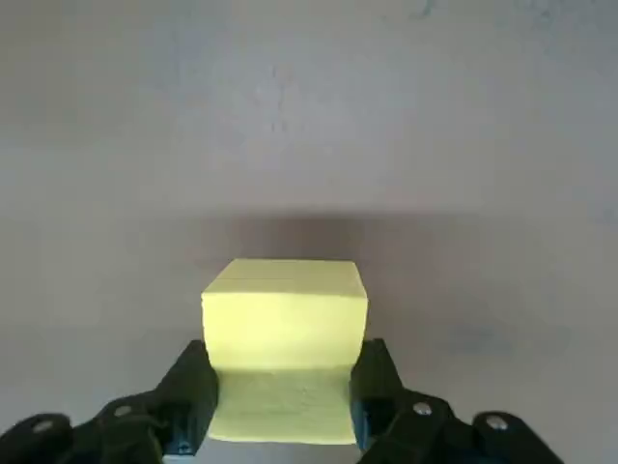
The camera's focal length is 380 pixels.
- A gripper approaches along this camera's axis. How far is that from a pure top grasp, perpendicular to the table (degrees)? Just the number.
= 9
